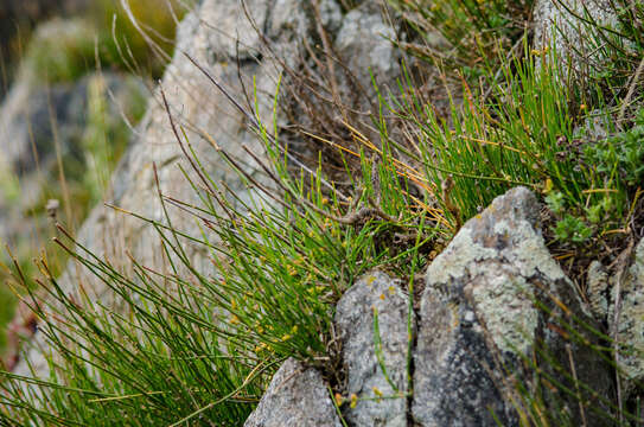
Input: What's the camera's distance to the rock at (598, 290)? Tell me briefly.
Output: Close to 812 mm.
